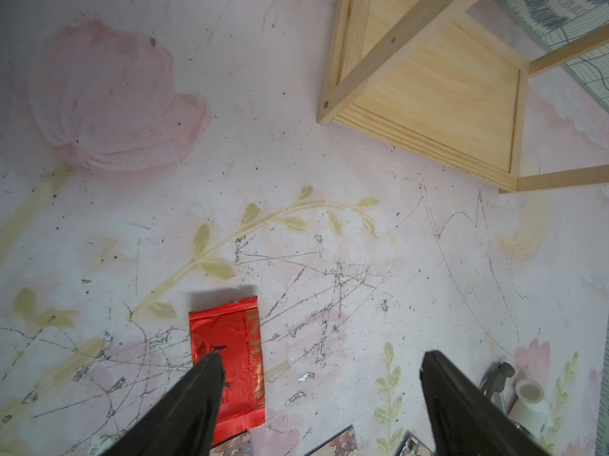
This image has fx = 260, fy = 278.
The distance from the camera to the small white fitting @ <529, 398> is 13.9 inches.
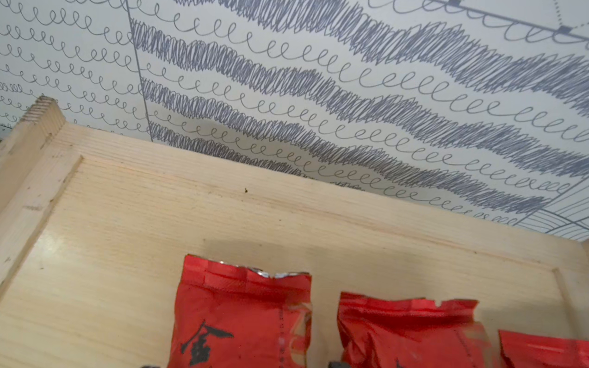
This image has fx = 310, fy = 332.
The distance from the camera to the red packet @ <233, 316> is 3.8 inches.
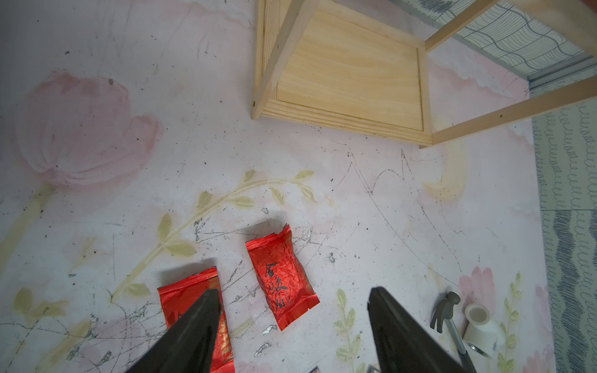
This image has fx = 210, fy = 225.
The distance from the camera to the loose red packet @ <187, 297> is 8.2 inches.
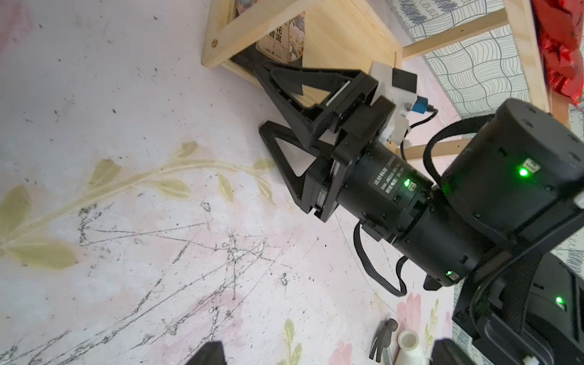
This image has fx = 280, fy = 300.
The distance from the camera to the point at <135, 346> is 8.1 inches.
